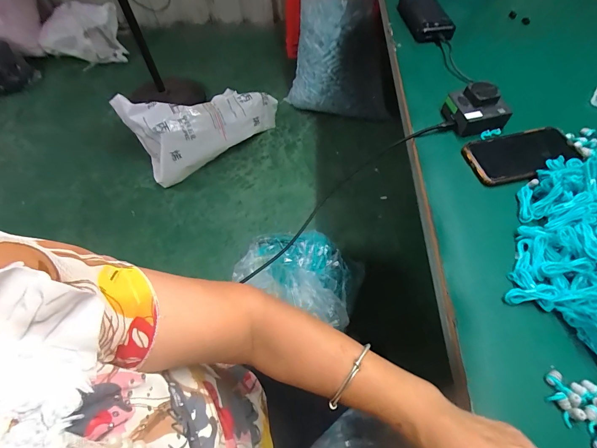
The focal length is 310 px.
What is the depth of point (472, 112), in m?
0.472
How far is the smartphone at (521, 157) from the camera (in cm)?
46.0
